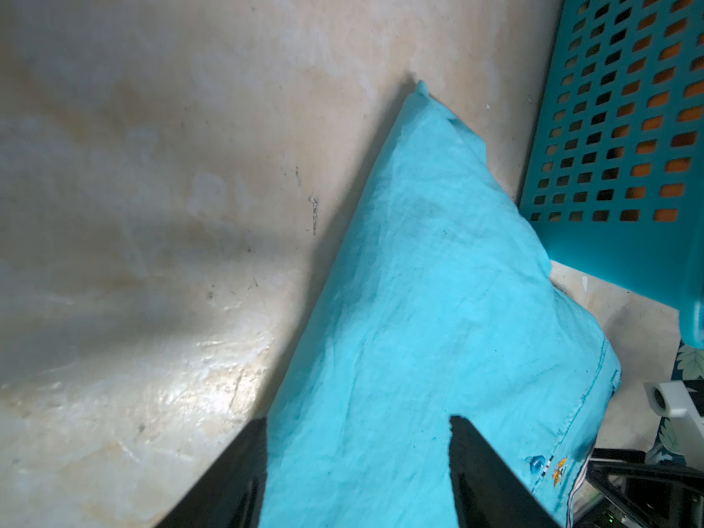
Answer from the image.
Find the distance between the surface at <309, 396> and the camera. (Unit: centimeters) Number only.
13.5
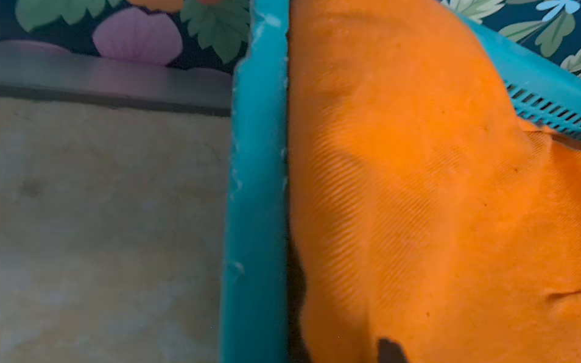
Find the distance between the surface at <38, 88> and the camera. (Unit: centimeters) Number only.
21.2
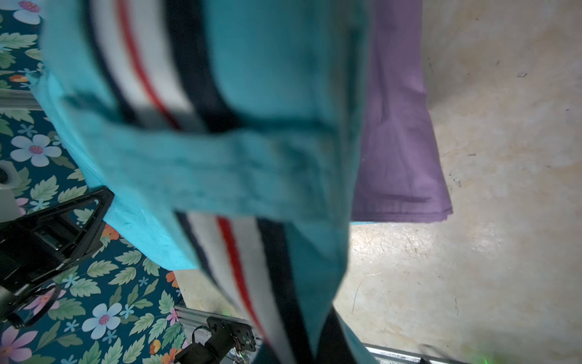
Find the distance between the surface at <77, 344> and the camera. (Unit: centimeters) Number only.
58.4
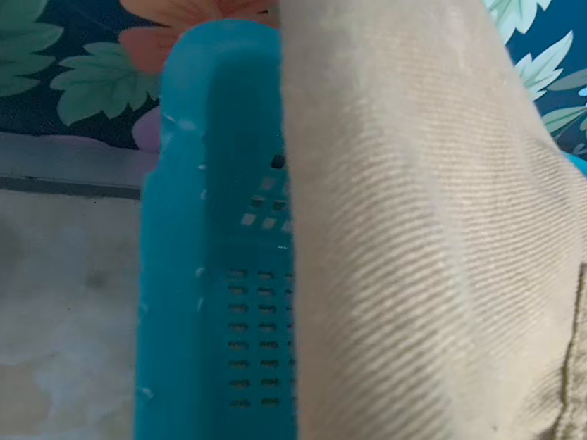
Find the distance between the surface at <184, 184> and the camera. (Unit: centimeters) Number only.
14.9
